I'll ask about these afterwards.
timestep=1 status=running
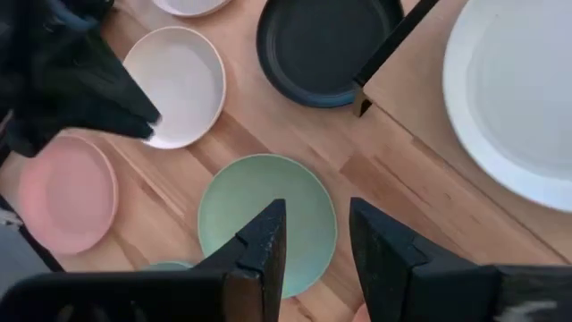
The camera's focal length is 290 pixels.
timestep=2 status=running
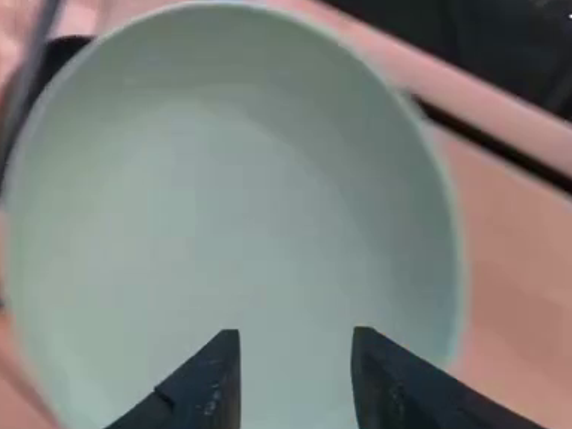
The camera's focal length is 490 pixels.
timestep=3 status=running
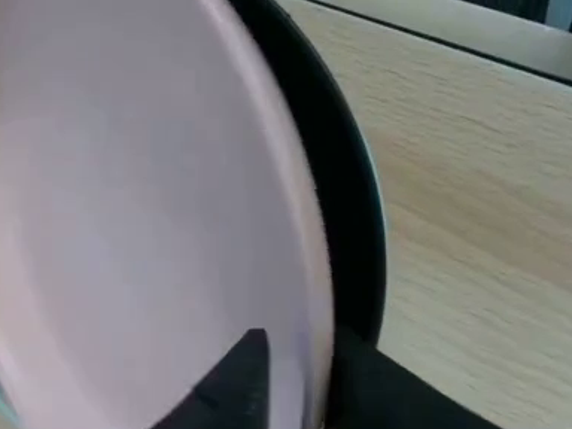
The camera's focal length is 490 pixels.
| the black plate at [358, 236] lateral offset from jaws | right 1.4 cm |
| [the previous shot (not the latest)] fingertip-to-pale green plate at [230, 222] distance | 11.0 cm |
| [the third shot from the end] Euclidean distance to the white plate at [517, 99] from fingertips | 20.5 cm |
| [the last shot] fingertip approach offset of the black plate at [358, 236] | 1.0 cm |
